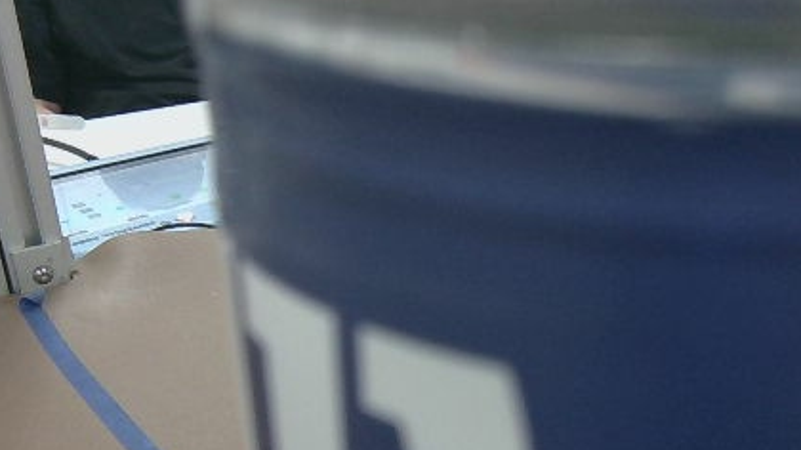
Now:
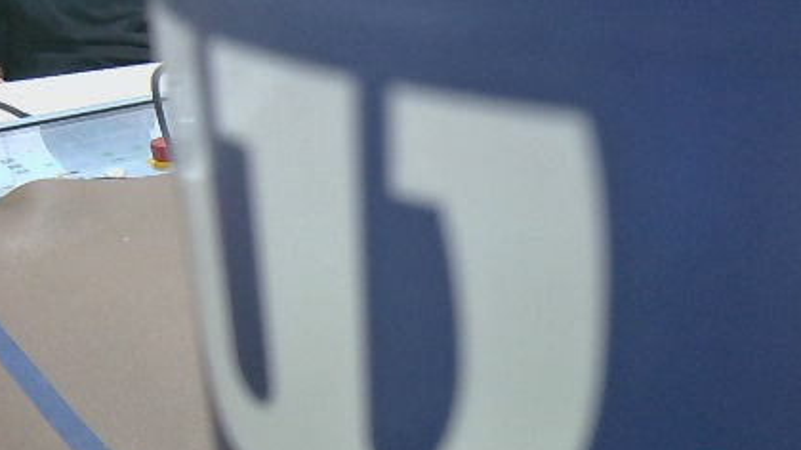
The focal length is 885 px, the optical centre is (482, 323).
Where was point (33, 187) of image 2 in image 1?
[119, 241]
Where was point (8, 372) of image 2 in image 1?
[115, 436]
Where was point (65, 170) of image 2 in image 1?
[135, 214]
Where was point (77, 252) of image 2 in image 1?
[168, 308]
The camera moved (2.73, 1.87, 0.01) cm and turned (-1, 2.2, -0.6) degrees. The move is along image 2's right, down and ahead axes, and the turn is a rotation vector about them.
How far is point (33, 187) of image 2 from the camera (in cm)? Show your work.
Same point in image 1: (119, 241)
Lens distortion: small
Without the rotation = (119, 241) rotated by (1, -2.2, 0.6) degrees = (79, 220)
Disparity in x = 79 - 33 = 46 px
Pixels from centre = 79 - 482 = -403 px
Depth = (focal length × move right - pixels from centre × move ahead) / disparity = (885 × 2.73 - (-403) × 0.01) / 46 = (2416.05 - (-4.03)) / 46 = 2420.08 / 46 = 52.6 cm
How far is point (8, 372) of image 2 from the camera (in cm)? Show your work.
Same point in image 1: (115, 436)
Lens distortion: small
Without the rotation = (115, 436) rotated by (1, -2.2, 0.6) degrees = (74, 418)
Disparity in x = 74 - 8 = 66 px
Pixels from centre = 74 - 482 = -408 px
Depth = (focal length × move right - pixels from centre × move ahead) / disparity = (885 × 2.73 - (-408) × 0.01) / 66 = (2416.05 - (-4.08)) / 66 = 2420.13 / 66 = 36.7 cm
